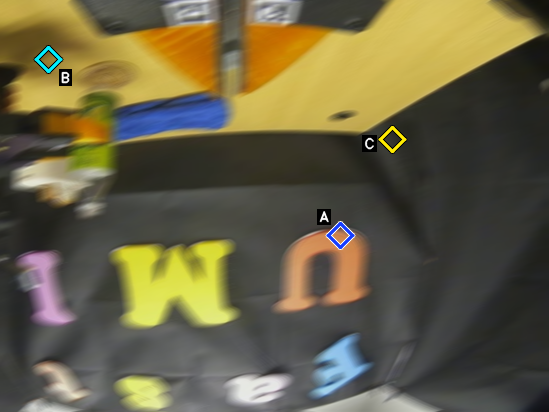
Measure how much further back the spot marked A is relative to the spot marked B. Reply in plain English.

57.1 cm, approximately.

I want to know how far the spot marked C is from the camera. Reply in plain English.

81.1 cm or so.

